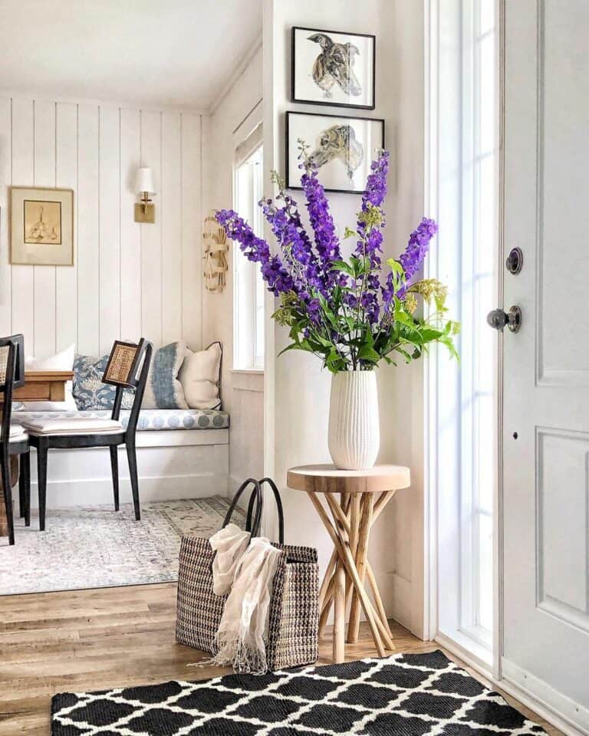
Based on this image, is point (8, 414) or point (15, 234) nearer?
point (8, 414)

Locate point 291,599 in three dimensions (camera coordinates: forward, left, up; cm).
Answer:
(234, 1, -67)

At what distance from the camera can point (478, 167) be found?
2611 mm

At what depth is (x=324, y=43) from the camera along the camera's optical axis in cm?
278

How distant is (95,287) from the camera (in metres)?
5.90

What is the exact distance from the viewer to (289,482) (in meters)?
2.48

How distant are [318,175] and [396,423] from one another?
90 centimetres

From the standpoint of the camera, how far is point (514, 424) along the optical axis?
2150 mm

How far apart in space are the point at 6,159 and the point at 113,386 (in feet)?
5.83

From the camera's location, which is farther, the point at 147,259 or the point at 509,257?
the point at 147,259

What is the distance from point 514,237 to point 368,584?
4.33 feet

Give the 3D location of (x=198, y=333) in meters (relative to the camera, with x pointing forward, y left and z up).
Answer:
(6.10, 0.72, 0.26)

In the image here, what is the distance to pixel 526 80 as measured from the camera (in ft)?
6.83

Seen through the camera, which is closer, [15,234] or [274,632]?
[274,632]

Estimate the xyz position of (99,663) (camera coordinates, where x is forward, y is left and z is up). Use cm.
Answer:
(239, 57, -87)

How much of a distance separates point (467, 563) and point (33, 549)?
7.23ft

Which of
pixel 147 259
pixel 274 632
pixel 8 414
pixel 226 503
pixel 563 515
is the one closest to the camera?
pixel 563 515

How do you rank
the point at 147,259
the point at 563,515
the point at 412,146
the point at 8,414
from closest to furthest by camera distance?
the point at 563,515
the point at 412,146
the point at 8,414
the point at 147,259

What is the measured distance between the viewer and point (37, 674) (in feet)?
7.54

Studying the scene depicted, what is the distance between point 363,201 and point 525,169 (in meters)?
0.55

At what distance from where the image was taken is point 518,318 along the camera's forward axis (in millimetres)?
2123

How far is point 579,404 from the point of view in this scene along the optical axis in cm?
187

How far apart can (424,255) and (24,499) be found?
3013mm
